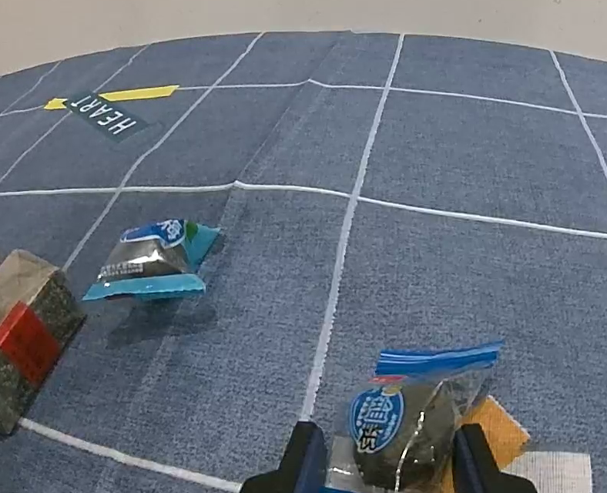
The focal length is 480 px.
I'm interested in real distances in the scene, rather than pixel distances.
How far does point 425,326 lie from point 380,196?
2.89 inches

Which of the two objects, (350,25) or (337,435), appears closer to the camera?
(337,435)

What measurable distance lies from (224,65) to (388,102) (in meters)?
0.15

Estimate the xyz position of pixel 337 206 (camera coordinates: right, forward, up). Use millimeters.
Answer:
(14, 200, 17)

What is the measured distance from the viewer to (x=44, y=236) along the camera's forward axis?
21.7 cm

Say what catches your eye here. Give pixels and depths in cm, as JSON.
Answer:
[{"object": "blue-wrapped dark candy", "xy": [400, 434], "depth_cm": 10.1}, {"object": "desk", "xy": [546, 258], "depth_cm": 16.6}]

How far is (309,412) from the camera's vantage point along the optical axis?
0.429 feet

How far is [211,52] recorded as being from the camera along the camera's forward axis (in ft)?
1.26

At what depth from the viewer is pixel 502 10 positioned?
33.6 cm

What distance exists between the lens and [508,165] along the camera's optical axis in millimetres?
215

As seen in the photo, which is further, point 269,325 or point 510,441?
point 269,325

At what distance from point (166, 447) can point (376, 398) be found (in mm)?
65

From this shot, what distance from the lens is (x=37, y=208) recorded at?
23.9 centimetres

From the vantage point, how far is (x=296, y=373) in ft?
0.47

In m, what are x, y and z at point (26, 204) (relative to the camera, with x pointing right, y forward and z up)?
(-0.165, 0.246, 0.030)

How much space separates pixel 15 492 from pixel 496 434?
0.502ft

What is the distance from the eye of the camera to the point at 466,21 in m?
0.35

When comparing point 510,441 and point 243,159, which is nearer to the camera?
point 510,441
